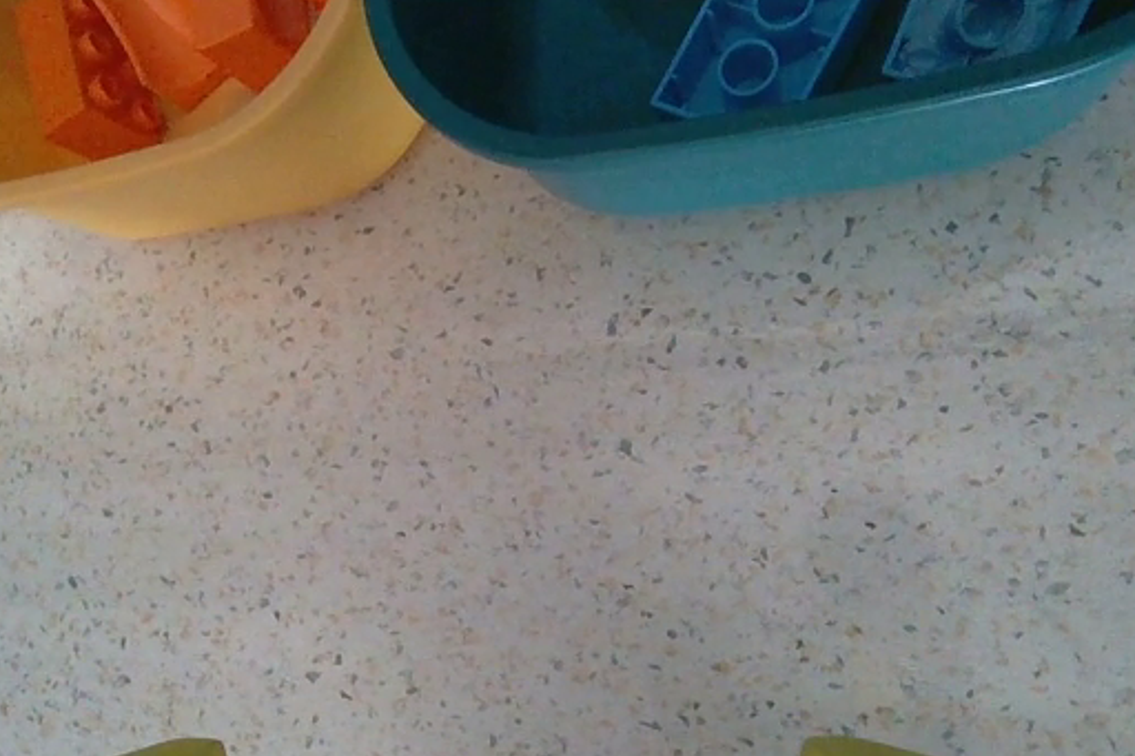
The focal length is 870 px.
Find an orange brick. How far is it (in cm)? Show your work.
Position in the image: (98, 111)
Edge pixels: (36, 104), (122, 49)
Span in pixels = √((122 - 36)² + (104 - 49)²) = 102 px
Actual span ≈ 3.2 cm
Depth = focal length × actual span / span in pixels = 870 × 3.2 / 102 = 27.3 cm
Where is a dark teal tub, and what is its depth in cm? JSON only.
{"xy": [530, 56], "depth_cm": 23.0}
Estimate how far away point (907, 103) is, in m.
0.14
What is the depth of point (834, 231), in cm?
20.6
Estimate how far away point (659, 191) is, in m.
0.18
